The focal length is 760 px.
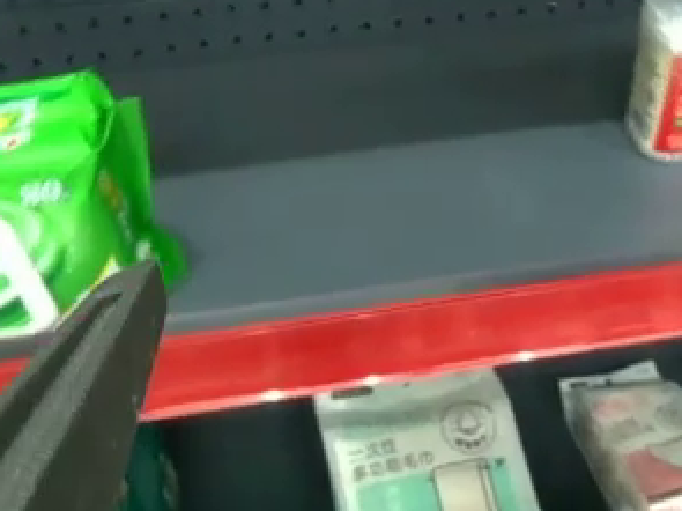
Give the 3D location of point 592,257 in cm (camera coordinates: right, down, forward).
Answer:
(12.3, 0.2, 36.1)

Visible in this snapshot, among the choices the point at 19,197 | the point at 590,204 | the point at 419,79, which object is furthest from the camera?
the point at 419,79

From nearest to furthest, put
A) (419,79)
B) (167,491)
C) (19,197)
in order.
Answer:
(19,197) → (419,79) → (167,491)

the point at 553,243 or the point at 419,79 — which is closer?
the point at 553,243

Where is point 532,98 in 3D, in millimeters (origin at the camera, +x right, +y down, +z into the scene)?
(129, -104, 509)

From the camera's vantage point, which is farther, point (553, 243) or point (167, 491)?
point (167, 491)

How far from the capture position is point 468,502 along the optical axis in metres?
0.64

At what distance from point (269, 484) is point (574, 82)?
19.37 inches

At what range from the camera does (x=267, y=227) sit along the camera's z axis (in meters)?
0.41

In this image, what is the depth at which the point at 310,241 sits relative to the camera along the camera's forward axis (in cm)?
39.9

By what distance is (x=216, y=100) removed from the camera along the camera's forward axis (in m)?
0.56

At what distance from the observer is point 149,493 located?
67.4 cm

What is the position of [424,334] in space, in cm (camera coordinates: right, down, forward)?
(4.0, 3.9, 36.1)

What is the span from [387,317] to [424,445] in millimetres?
343

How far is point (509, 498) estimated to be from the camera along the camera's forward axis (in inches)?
25.15

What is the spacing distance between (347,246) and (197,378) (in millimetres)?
99

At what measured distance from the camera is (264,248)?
39.9cm

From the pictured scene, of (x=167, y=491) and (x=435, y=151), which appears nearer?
(x=435, y=151)

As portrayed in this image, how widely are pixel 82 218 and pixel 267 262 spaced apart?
102 millimetres

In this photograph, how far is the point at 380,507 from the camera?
63.8cm

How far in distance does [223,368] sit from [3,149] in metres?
0.13

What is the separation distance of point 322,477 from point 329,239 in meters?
0.44

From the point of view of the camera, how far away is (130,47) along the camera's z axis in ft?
1.96
